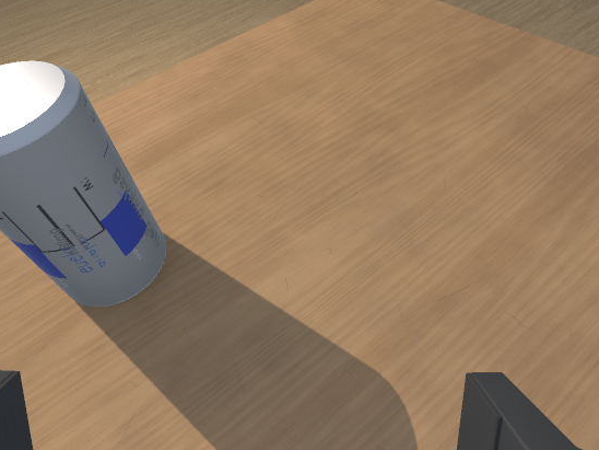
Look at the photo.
Find the distance between pixel x=237, y=440 and the camera. (Unit: inches) Digits only.
7.6

Can you measure pixel x=439, y=361 to pixel x=237, y=440 in inches? Digits only.
4.1

between the can located at x=49, y=179 and pixel x=108, y=292 which is further from camera
pixel x=108, y=292

